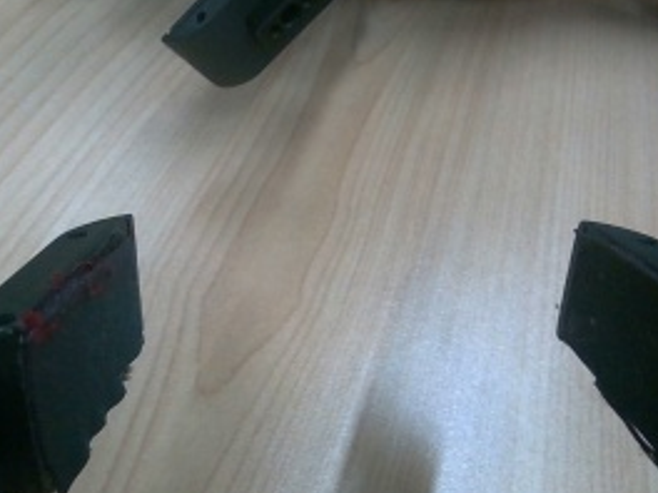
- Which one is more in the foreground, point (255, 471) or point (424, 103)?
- point (255, 471)
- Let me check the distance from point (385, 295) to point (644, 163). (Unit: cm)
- 11.6cm
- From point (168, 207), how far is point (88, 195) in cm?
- 2.2cm
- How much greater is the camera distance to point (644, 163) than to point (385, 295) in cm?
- 4.9cm
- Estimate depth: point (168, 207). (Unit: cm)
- 14.6cm
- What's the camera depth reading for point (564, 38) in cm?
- 22.8cm
